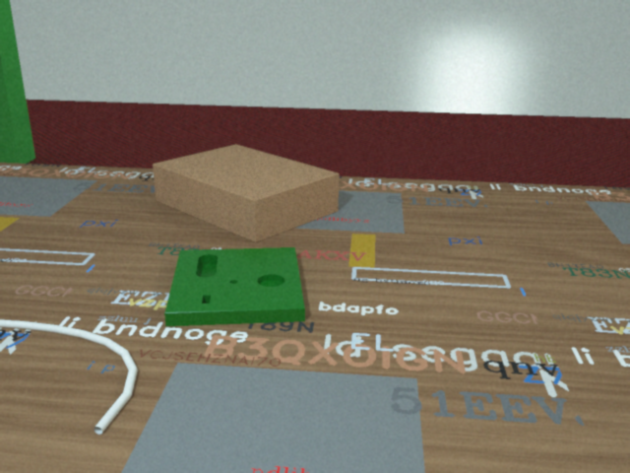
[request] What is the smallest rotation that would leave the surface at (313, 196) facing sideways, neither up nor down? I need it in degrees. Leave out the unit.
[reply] 0
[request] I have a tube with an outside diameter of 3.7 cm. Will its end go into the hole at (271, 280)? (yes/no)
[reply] no
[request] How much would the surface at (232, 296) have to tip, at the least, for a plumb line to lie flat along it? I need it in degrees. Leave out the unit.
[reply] 90
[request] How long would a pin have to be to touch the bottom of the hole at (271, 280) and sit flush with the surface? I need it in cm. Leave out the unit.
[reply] 0.5
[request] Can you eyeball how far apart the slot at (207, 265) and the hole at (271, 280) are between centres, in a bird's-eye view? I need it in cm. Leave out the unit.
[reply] 5.6
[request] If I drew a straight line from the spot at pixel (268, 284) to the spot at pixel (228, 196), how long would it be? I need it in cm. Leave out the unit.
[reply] 12.2
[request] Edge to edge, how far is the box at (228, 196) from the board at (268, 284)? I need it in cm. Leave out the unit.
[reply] 3.4
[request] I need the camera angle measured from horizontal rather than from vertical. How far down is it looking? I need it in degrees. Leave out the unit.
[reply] 23
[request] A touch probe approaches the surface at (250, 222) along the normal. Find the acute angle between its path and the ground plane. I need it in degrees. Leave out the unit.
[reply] 0
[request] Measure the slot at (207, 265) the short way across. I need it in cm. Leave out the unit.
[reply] 1.5
